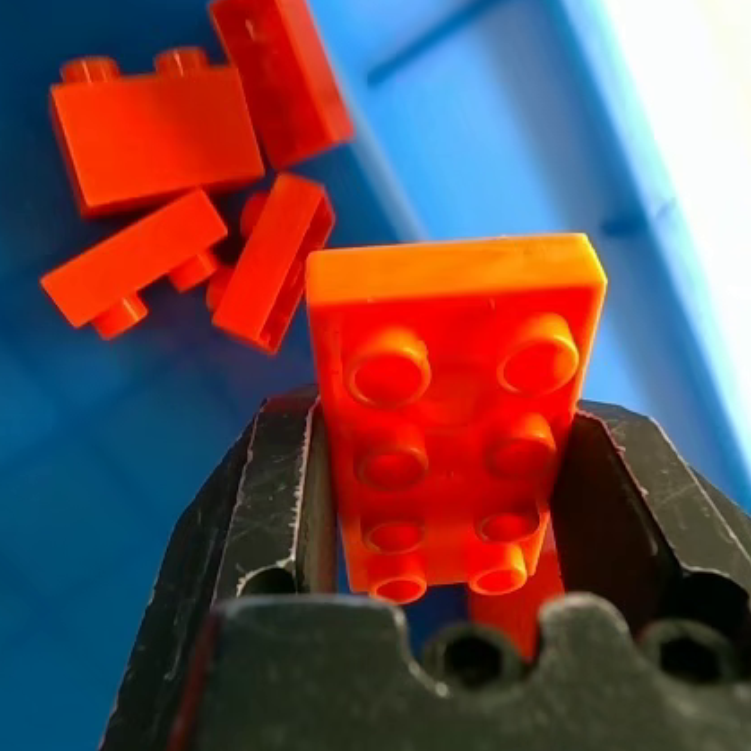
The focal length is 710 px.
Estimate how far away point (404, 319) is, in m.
0.076
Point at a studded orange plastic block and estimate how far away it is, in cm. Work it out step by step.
Position in the image: (454, 398)
Edge pixels: (329, 428), (570, 412)
Span in pixels = √((570 − 329)² + (428 − 412)²) = 242 px
Physical span ≈ 2.9 cm
Distance = focal length × physical span / span in pixels = 710 × 2.9 / 242 = 8.5 cm
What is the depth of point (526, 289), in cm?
7.5
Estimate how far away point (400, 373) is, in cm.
7.7
